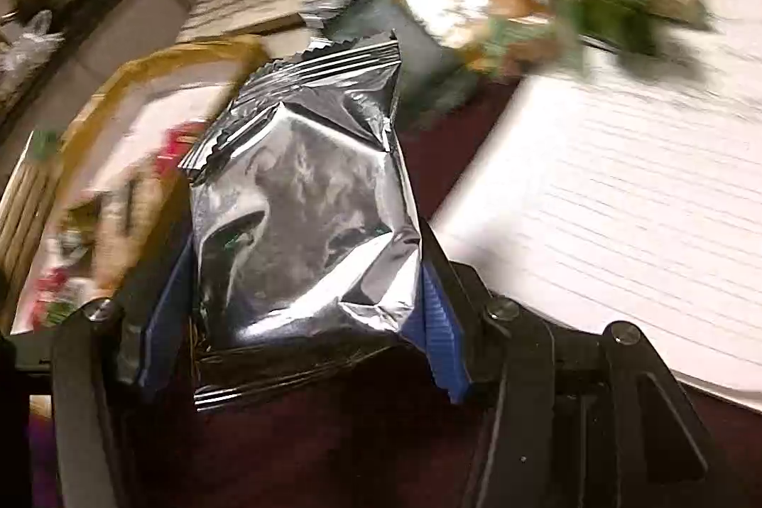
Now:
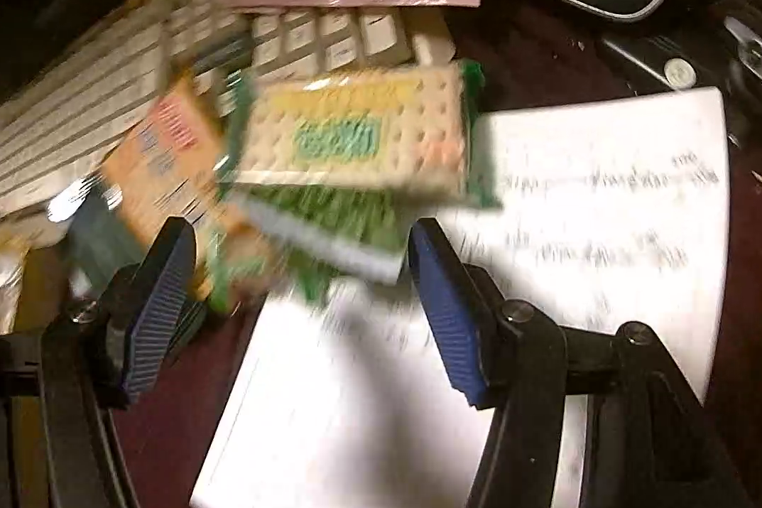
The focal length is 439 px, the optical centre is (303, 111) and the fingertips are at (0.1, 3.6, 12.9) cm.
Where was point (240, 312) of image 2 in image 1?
[510, 82]
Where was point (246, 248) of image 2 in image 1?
[527, 27]
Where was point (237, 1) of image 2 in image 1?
out of view
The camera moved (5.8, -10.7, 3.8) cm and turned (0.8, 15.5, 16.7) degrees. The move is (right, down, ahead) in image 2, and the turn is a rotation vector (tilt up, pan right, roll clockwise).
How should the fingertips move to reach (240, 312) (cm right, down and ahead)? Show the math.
In image 1: (510, 82)
Lens distortion: too large to triangulate
Estimated depth ≈ 16.4 cm
Right of the camera ≈ -2.5 cm
Down from the camera ≈ 8.2 cm
Offset = (right, down, depth) - fingertips = (-2.5, 8.2, 16.4) - (0.1, 3.6, 12.9) = (-2.6, 4.6, 3.5) cm
Between the fingers? no
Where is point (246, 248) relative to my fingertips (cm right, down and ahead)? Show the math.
In image 1: (527, 27)
Lens distortion: too large to triangulate
Estimated depth ≈ 16.0 cm
Right of the camera ≈ -2.1 cm
Down from the camera ≈ 5.2 cm
Offset = (right, down, depth) - fingertips = (-2.1, 5.2, 16.0) - (0.1, 3.6, 12.9) = (-2.2, 1.6, 3.1) cm
Between the fingers? no
